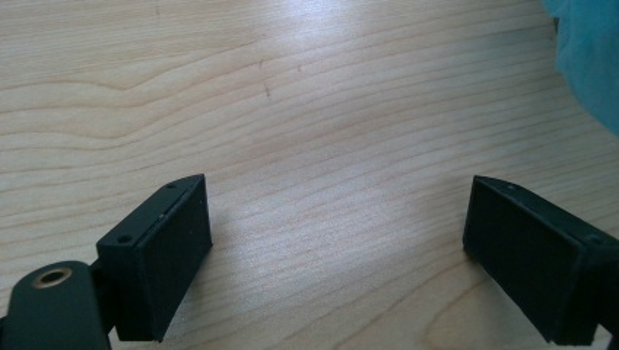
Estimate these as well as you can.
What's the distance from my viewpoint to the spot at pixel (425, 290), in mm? Looks like 95 mm.
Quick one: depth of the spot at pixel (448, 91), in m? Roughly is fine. 0.13 m or so.
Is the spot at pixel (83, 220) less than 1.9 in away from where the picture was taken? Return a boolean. False
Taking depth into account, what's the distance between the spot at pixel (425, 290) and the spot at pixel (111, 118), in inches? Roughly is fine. Straight line: 5 in.
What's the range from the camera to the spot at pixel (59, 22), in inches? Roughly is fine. 6 in.
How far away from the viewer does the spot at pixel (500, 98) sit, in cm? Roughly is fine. Around 13 cm.
